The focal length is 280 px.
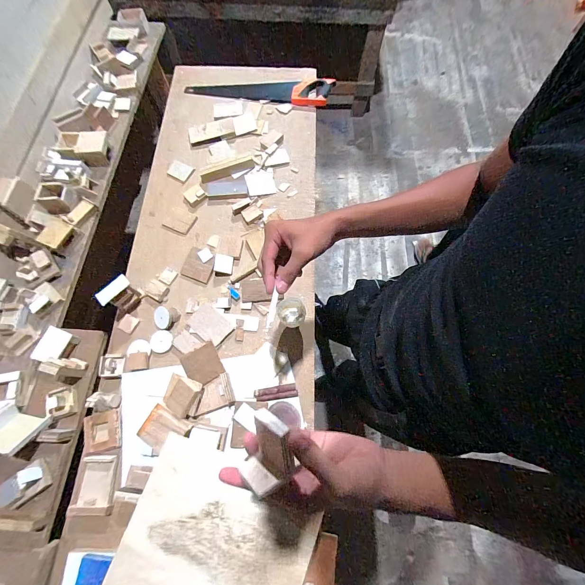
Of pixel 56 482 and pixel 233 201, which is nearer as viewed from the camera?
pixel 56 482

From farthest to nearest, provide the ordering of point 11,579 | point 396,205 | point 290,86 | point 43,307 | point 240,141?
1. point 290,86
2. point 240,141
3. point 43,307
4. point 11,579
5. point 396,205

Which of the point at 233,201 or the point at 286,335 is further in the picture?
the point at 233,201

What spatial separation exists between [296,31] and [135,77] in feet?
3.306

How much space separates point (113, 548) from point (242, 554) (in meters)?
0.268

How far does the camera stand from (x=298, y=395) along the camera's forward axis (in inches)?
25.72

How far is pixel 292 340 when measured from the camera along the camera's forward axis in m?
0.705

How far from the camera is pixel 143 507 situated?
1.759 feet

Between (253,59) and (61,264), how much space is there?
65.38 inches

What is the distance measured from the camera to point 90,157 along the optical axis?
2.672ft

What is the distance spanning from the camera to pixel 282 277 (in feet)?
1.214

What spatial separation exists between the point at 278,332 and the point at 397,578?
1259mm

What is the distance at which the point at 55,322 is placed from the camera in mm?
713

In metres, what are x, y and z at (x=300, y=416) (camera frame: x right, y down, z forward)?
(0.019, 0.283, 0.635)

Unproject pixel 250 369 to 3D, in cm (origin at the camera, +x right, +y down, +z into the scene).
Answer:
(-10.2, 18.8, 68.2)

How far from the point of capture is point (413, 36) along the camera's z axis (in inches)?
82.89

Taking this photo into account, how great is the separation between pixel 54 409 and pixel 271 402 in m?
0.471

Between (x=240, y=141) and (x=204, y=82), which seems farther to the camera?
(x=204, y=82)

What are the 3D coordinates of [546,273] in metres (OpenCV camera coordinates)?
(0.348, -0.026, 0.383)

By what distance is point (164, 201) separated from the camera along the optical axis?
2.781 ft

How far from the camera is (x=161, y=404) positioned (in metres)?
0.647

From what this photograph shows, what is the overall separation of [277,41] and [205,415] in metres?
1.892

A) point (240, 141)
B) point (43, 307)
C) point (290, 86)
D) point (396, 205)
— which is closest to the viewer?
point (396, 205)
